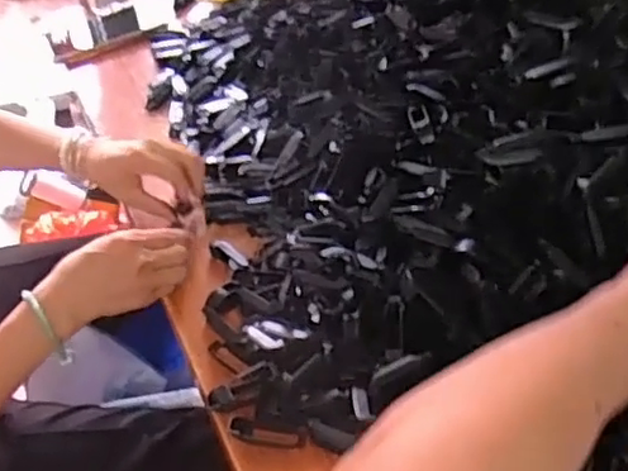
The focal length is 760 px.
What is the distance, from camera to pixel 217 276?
2.325 feet

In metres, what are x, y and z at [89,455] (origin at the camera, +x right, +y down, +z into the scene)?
(-0.222, 0.217, 0.738)

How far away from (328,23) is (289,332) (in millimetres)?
381

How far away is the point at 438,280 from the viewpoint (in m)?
0.56

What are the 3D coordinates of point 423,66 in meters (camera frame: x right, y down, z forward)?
(0.097, -0.152, 0.696)

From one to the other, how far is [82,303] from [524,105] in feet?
1.30

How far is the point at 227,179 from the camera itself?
76.9 cm

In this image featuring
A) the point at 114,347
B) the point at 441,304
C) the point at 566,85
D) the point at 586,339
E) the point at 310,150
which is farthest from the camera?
the point at 114,347

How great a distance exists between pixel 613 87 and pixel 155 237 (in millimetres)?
393

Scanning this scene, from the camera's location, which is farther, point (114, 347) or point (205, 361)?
point (114, 347)

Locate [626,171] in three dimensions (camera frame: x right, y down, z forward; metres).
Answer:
(0.222, -0.046, 0.569)

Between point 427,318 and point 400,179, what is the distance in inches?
5.06

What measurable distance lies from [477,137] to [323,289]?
0.17 metres

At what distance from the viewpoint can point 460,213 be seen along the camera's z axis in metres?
0.62

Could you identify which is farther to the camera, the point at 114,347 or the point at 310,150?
the point at 114,347

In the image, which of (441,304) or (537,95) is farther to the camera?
(537,95)

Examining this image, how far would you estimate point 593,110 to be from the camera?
60.6cm

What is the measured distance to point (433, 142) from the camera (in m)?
0.65

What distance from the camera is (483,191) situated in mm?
614

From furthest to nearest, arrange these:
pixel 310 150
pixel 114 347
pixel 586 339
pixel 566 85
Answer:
pixel 114 347
pixel 310 150
pixel 566 85
pixel 586 339

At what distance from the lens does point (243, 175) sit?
0.77 m

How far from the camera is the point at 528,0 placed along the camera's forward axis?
28.01 inches

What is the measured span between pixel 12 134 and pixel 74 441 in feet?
1.11
